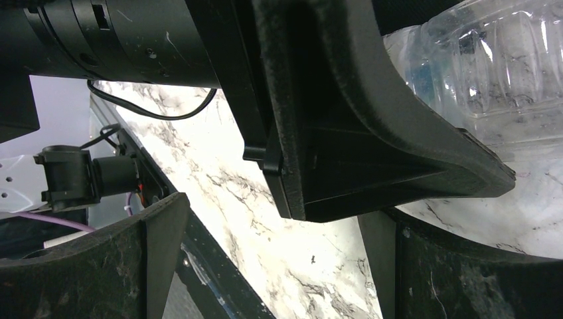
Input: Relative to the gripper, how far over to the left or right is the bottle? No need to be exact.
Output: Right: 107 mm
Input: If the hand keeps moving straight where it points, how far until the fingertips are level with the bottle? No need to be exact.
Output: 51 mm
